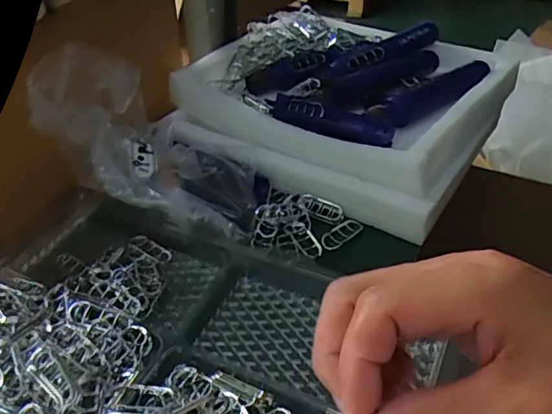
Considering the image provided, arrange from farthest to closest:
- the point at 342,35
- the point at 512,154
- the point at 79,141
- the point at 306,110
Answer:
the point at 512,154, the point at 342,35, the point at 306,110, the point at 79,141

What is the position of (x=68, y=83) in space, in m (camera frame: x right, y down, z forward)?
(-0.204, -0.122, 0.510)

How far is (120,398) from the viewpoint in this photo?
1.245ft

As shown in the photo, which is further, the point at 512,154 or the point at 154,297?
the point at 512,154

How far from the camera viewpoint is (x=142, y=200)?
1.712ft

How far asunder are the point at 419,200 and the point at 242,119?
0.248 m

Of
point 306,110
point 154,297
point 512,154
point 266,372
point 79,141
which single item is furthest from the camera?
point 512,154

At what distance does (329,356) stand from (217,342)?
247 millimetres

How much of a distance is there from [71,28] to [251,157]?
0.230 m

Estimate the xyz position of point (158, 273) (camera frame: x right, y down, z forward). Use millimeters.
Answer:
(-115, 65, 506)

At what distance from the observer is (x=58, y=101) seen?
490mm

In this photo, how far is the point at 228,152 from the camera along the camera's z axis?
60.4 centimetres

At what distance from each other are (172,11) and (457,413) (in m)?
0.616

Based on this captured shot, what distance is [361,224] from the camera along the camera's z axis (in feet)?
1.823

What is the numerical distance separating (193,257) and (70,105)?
190 mm

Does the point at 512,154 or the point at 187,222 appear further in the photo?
the point at 512,154

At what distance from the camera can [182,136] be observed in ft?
2.112

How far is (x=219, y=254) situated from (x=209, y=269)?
19 mm

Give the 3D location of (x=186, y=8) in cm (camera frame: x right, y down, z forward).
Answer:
(-13.0, -28.7, 75.1)

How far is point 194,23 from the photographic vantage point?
755 millimetres

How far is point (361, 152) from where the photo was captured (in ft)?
1.799

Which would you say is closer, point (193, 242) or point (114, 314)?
point (114, 314)

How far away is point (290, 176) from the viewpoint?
0.583 m
